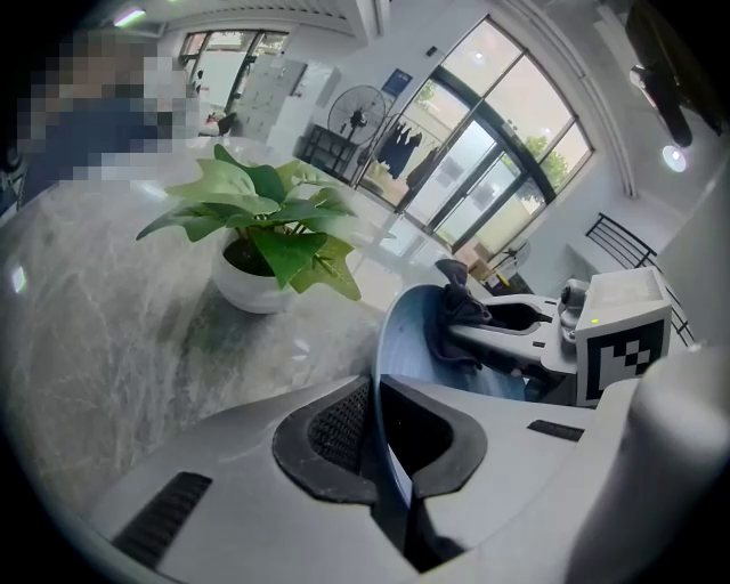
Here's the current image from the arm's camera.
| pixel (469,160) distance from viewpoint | 2.49 m. |
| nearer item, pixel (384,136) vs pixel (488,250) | Pixel (384,136). |
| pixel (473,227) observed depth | 3.34 m. |
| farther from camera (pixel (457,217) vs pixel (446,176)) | Pixel (457,217). |
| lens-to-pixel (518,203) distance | 2.80 m. |
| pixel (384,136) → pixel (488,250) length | 3.33 m. |
